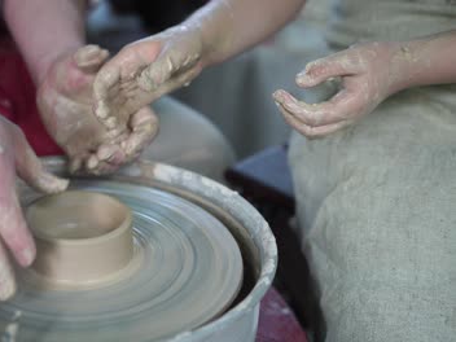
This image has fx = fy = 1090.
The z-distance from the camera to the clay cylinder is 1011 mm.
As far as I can tell, the point at [333, 289] is 1071 mm from the camera.
The point at [360, 34] lies at roughly 1231 mm from the camera.
